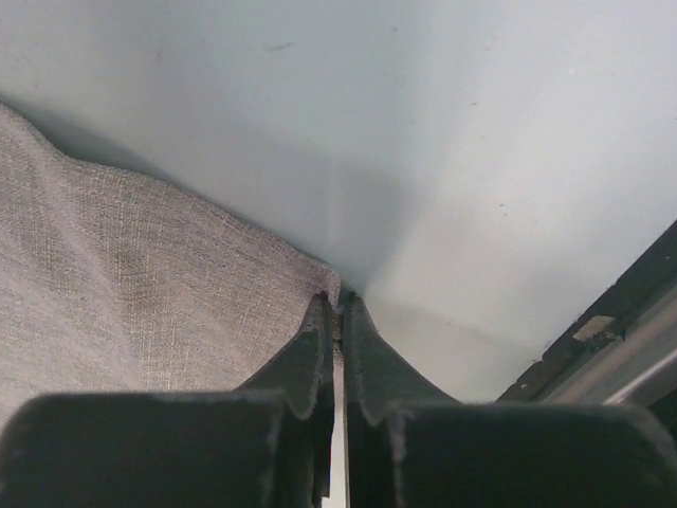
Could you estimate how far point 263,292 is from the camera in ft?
0.49

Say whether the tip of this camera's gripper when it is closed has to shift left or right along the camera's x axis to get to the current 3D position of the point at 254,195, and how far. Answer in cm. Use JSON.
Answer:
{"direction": "left", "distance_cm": 2.4}

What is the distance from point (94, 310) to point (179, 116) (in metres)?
0.10

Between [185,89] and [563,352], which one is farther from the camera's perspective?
[563,352]

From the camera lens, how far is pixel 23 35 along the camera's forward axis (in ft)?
0.36

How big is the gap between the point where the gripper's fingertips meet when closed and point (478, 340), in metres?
0.05

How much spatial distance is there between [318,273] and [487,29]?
80 millimetres

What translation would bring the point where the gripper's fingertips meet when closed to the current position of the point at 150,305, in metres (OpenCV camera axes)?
(-0.066, 0.001, 0.011)

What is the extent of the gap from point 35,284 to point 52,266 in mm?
18

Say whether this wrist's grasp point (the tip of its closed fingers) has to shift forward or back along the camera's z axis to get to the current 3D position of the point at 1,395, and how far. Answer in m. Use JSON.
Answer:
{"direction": "forward", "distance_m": 0.096}

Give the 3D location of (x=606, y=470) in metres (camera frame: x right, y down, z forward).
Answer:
(0.018, 0.015, 0.030)

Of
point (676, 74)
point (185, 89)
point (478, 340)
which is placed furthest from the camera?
point (478, 340)

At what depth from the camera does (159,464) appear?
3.1 centimetres

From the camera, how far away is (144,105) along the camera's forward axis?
115 millimetres

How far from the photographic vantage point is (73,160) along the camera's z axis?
0.13 metres

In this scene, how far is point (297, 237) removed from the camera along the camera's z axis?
0.14 m

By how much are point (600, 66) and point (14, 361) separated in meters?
0.26

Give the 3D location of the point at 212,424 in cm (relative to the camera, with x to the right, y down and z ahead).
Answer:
(-0.9, 1.2, 3.2)

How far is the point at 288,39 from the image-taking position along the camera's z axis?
0.10 m

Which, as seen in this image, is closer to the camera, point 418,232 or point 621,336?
point 418,232

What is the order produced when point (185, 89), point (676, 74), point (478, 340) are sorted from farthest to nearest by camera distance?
point (478, 340) > point (185, 89) > point (676, 74)

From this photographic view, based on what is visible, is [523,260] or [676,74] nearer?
[676,74]

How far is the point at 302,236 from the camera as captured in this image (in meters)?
0.13

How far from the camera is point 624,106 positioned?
9.4 cm

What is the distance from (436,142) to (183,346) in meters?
0.12

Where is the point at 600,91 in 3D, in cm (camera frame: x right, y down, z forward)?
(5.4, -3.4, 9.3)

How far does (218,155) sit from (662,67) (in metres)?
0.10
